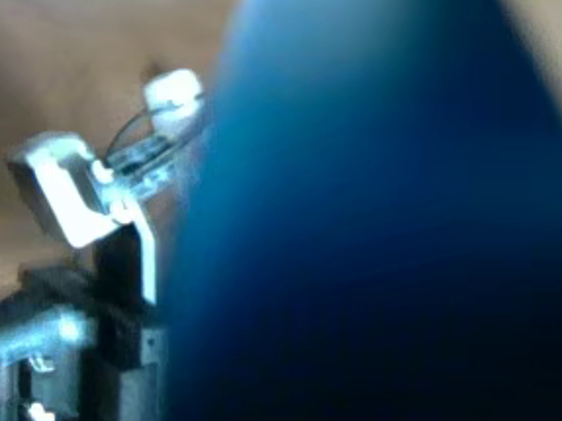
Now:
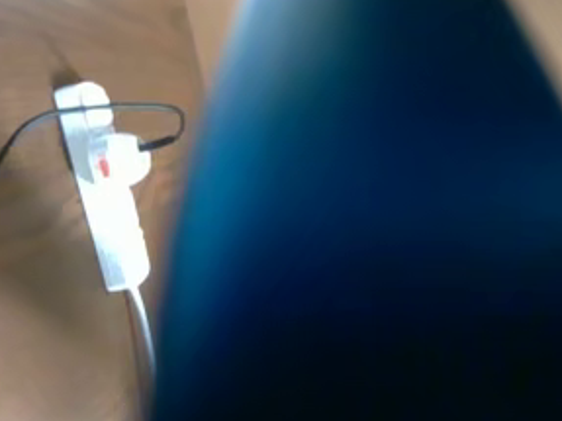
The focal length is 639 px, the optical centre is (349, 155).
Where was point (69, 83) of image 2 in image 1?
[154, 77]
